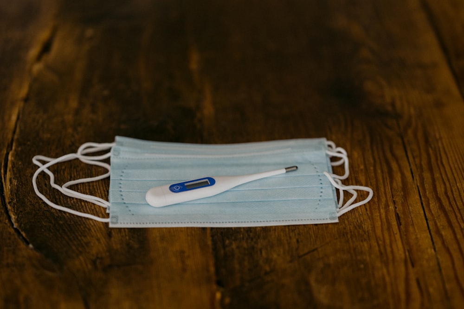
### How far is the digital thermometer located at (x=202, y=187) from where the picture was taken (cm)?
Estimated at 55 cm.

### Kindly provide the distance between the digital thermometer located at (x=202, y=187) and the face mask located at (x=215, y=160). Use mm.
Roughly 44 mm.

